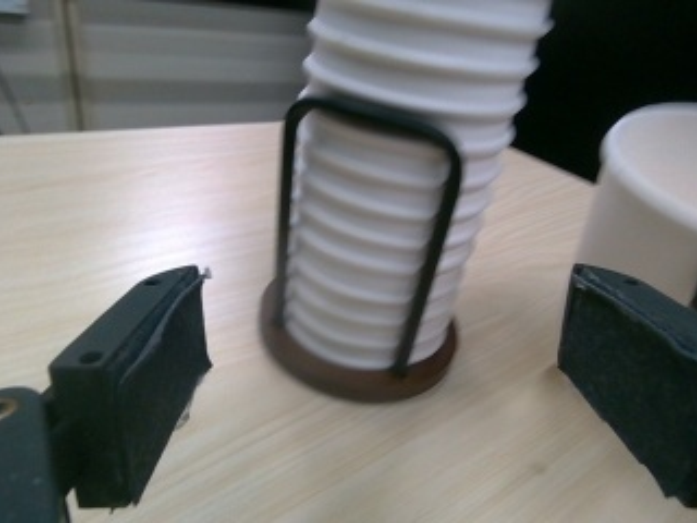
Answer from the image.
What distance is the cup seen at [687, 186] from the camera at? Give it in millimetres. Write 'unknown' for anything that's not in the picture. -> 200 millimeters
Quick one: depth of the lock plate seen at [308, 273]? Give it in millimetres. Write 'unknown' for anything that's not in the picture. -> unknown
